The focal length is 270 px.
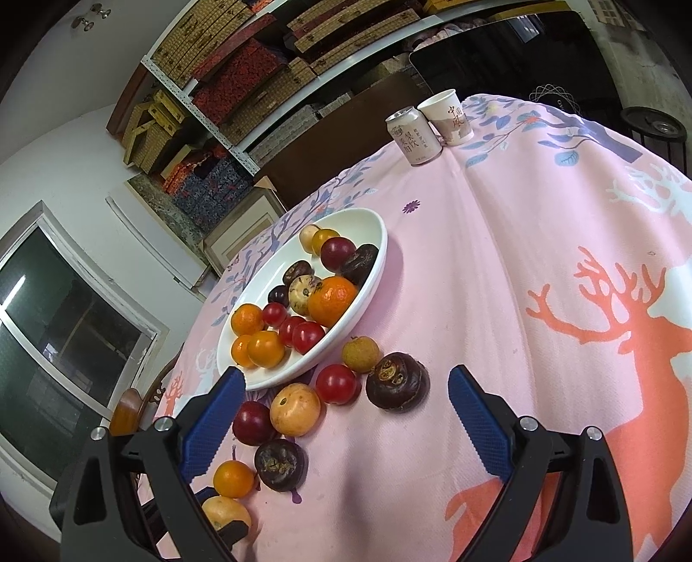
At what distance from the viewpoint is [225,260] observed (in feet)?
4.844

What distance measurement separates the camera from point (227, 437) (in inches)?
9.74

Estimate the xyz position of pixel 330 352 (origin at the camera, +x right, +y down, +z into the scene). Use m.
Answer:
(-0.014, 0.047, 0.213)

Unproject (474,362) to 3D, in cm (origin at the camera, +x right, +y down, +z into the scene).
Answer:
(7.5, 4.1, 14.3)

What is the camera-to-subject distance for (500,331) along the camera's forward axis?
14.2 cm

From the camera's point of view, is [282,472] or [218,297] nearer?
[282,472]

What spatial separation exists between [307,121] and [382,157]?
0.785 meters

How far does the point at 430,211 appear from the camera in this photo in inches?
11.23

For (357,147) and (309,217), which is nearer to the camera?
(309,217)

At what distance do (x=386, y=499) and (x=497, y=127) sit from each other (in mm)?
463

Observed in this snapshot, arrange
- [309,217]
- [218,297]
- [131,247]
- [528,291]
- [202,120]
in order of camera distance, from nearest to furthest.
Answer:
[528,291] < [309,217] < [218,297] < [202,120] < [131,247]

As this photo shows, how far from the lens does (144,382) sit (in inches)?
39.65

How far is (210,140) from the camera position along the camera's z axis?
1.447 meters

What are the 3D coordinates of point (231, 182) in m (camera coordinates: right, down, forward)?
(-0.659, -0.639, 1.310)

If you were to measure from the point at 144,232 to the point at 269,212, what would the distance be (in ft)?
2.632

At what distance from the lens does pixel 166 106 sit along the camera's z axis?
946mm

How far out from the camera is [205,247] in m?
1.462

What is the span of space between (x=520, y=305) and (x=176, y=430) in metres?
0.182

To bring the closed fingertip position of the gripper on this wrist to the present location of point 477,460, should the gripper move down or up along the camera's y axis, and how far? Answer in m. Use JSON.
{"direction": "down", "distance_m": 0.048}

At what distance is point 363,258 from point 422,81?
3.512 feet

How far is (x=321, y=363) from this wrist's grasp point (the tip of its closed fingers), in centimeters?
11.0

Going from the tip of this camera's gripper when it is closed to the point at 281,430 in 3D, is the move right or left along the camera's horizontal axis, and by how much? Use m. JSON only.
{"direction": "left", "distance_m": 0.052}

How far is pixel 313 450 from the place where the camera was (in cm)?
17.7

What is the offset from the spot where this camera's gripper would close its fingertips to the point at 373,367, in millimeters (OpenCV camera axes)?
(17, 16, 60)

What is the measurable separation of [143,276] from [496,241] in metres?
1.589

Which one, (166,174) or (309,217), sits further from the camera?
(166,174)

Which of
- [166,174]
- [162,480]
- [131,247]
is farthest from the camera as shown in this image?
[166,174]
